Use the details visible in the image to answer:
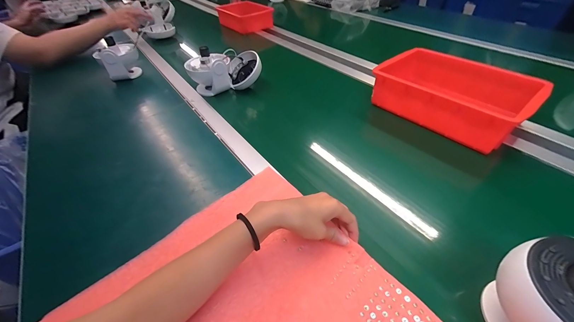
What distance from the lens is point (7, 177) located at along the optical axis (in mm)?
743

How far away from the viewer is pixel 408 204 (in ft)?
2.35

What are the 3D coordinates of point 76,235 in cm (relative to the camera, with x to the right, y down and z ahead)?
(-33.2, 11.8, 38.8)

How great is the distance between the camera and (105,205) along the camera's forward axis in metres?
0.43

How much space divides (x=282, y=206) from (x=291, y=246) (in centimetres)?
8.0

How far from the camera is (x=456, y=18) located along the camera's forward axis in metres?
1.87

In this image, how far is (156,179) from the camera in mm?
460

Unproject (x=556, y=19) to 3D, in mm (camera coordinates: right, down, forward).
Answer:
(1771, -931, 1616)

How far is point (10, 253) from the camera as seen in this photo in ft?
1.74

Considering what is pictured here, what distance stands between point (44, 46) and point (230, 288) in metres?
1.12

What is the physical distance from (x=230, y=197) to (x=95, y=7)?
5.735 ft

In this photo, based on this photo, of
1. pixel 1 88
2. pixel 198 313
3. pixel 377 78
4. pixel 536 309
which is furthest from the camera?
pixel 1 88

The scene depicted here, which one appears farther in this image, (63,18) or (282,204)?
(63,18)

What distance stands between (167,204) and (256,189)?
0.498ft

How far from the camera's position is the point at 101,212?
419mm

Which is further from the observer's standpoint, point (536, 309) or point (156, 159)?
point (156, 159)

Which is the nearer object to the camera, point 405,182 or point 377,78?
point 377,78

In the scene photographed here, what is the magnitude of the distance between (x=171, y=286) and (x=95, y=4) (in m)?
1.92

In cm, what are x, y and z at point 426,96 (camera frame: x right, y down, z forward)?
(28.7, -13.2, 50.5)

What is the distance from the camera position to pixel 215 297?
0.976 feet

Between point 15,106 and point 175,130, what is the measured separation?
825 millimetres

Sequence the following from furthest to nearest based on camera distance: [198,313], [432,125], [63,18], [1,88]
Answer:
[63,18] → [1,88] → [432,125] → [198,313]

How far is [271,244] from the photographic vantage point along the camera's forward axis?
344 mm
